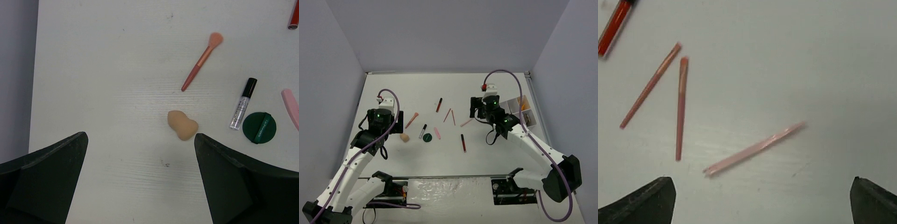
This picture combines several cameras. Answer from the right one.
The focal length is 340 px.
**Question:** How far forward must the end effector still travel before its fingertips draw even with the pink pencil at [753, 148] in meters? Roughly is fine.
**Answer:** Roughly 0.13 m.

